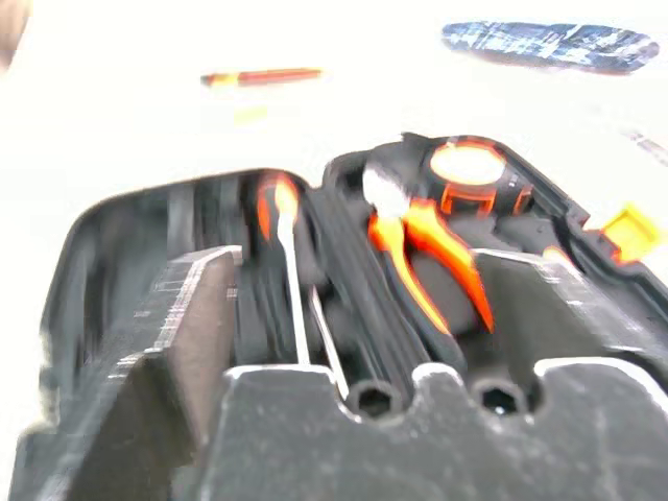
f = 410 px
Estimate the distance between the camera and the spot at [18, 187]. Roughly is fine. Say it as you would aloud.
Thirty centimetres
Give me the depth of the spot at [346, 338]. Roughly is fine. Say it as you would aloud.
Nineteen centimetres
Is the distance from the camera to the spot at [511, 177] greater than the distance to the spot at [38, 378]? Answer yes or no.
Yes
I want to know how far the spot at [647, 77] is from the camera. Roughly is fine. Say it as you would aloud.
Forty centimetres
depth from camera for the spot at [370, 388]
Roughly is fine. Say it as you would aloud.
Six centimetres
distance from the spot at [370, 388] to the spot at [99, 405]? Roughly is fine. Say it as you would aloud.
Four centimetres
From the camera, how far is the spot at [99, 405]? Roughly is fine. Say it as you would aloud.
Six centimetres
